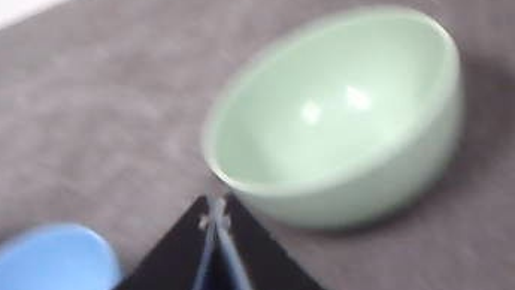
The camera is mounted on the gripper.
quick check: the blue ribbed bowl located at (x=20, y=286) left or right of the tool tip
Left, that's it.
